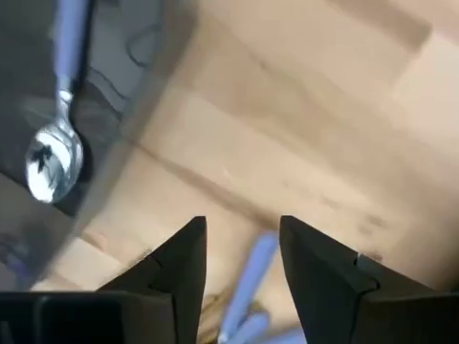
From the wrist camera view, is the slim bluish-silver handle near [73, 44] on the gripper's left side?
Yes

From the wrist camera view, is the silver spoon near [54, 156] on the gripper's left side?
Yes

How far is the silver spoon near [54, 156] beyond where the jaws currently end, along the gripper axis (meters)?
0.099 m

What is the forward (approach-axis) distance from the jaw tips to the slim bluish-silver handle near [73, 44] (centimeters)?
10.8 cm

